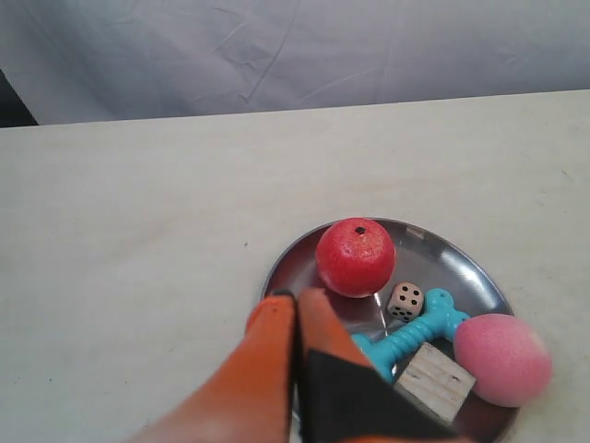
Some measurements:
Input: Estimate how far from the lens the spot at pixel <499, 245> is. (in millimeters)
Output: Roughly 561 mm.
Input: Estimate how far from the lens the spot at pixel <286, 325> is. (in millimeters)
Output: Roughly 94 mm.
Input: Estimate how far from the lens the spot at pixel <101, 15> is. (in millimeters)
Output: Roughly 697 mm.
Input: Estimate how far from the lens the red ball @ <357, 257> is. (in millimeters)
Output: Roughly 443 mm.
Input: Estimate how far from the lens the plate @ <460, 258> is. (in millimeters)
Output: Roughly 516 mm.
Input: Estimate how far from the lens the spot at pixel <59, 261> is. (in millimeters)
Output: Roughly 492 mm.
